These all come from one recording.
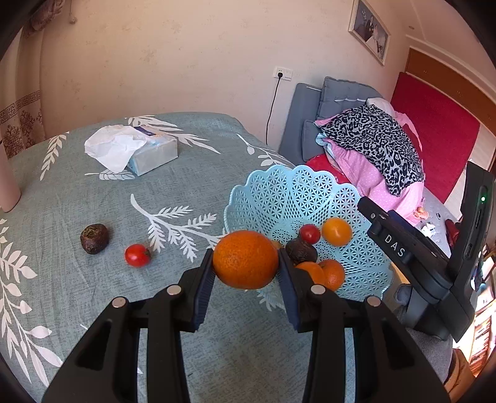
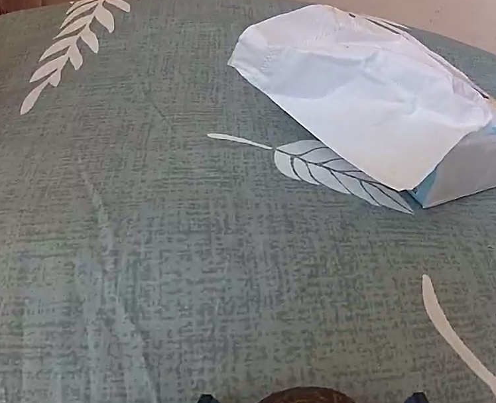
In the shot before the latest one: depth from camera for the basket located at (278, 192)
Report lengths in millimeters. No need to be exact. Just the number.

274

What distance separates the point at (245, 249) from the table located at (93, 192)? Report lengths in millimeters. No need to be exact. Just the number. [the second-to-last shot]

275

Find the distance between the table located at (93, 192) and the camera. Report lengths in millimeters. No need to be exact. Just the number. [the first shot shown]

230

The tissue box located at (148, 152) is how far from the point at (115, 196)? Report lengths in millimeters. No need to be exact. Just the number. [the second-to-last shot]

91

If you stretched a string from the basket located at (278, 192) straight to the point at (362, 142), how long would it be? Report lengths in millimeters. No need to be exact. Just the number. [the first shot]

1166

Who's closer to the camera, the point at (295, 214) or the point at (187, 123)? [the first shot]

point at (295, 214)

